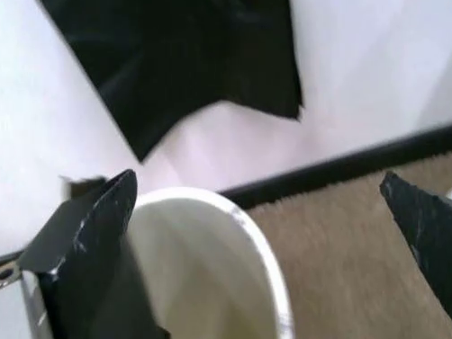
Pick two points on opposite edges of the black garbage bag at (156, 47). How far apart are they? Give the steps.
Real span ≈ 26.4 cm
Edges: (78, 58), (291, 30)
Apparent span = sqrt((291 - 78)^2 + (58 - 30)^2) = 215 px
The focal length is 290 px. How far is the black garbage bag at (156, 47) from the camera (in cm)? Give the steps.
Distance from the camera = focal length * real span / apparent span = 290 * 26.4 / 215 = 35.6 cm
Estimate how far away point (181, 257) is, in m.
0.360
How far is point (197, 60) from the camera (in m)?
0.411
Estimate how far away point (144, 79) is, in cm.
40.3
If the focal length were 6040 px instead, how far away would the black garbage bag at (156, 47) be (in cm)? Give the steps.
Distance from the camera = focal length * real span / apparent span = 6040 * 26.4 / 215 = 741.7 cm
